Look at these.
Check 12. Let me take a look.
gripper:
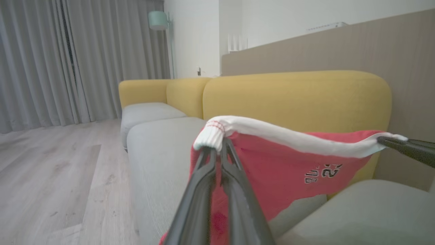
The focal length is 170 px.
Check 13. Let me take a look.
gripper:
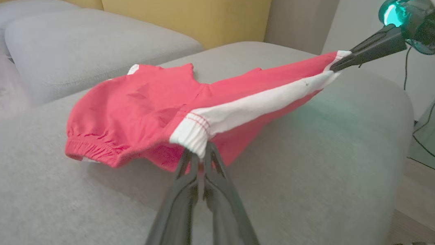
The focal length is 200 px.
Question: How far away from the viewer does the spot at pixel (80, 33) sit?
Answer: Roughly 0.69m

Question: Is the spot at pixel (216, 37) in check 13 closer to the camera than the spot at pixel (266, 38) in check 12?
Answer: Yes

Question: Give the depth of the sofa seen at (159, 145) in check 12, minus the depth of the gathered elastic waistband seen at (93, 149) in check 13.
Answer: 0.57m

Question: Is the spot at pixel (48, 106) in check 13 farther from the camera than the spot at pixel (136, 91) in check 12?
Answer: No

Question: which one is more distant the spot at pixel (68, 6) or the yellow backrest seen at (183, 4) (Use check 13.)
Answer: The spot at pixel (68, 6)

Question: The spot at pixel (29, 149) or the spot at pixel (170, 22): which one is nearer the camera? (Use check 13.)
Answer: The spot at pixel (29, 149)

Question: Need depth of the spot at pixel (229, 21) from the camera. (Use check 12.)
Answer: Roughly 1.60m

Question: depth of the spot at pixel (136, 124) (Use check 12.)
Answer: Roughly 1.19m

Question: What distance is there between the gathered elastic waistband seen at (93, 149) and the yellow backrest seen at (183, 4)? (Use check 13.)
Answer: Roughly 0.82m

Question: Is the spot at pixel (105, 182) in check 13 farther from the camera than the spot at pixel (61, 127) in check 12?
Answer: No

